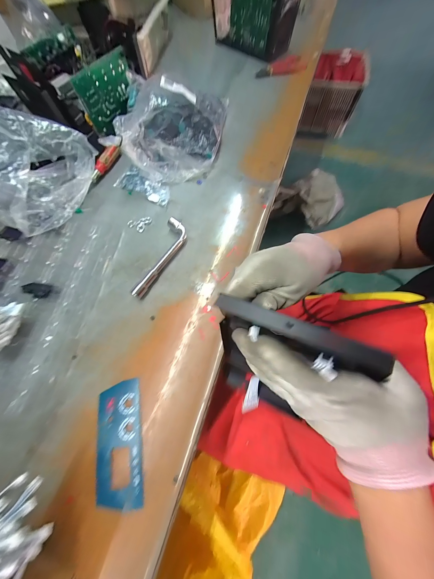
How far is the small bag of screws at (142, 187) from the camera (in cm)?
44.2
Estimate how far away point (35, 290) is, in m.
0.342
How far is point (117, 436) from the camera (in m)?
0.272
